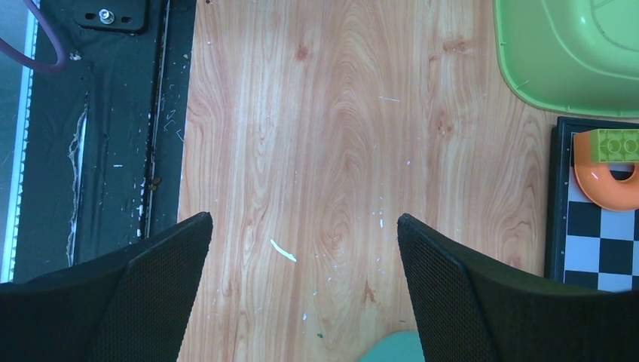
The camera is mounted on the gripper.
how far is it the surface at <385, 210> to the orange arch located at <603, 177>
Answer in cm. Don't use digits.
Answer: twenty-two centimetres
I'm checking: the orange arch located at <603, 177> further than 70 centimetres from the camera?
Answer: no
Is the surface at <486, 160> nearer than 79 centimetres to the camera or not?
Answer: yes
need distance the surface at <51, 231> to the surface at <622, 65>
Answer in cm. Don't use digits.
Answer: fifty-six centimetres
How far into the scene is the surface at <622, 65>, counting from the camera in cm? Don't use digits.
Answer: twenty-nine centimetres
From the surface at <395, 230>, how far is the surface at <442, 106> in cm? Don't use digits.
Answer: fourteen centimetres
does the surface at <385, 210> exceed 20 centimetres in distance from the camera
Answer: yes
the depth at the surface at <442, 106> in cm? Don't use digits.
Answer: thirty-five centimetres
